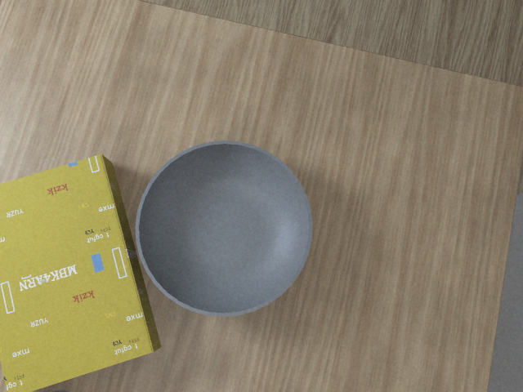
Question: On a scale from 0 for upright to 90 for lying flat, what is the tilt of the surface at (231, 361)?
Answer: 90°.

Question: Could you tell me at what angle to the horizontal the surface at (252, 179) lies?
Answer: 31°.

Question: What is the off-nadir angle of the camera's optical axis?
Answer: 11°.

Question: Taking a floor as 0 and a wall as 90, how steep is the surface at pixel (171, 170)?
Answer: 59°.

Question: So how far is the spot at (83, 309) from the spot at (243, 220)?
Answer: 15 cm.

